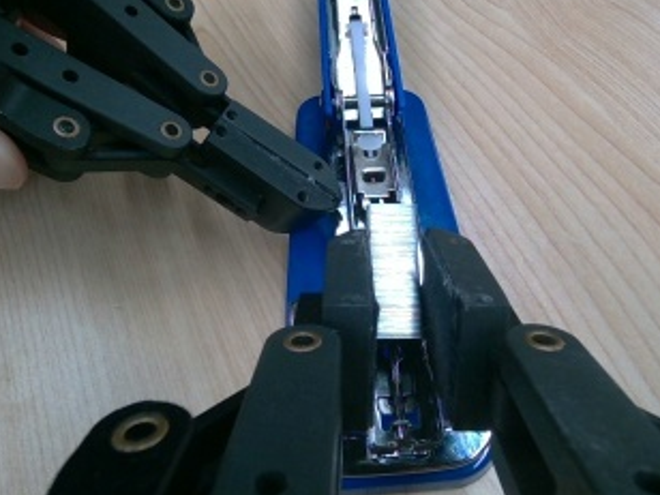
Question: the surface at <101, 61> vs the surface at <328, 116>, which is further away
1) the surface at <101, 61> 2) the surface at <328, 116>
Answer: 2

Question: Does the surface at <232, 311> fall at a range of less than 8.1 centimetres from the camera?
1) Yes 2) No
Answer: 2

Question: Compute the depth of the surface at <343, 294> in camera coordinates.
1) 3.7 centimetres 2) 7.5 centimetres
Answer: 2

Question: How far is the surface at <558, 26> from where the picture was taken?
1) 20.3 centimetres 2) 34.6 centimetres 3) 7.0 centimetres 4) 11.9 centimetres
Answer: 1

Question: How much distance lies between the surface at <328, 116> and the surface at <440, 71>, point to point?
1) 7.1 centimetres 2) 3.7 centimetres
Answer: 1

